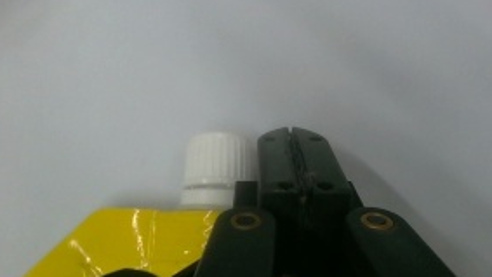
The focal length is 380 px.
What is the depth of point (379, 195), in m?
0.112
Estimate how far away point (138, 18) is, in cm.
14.4
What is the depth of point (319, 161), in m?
0.084
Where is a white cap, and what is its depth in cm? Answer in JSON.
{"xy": [219, 155], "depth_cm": 9.2}
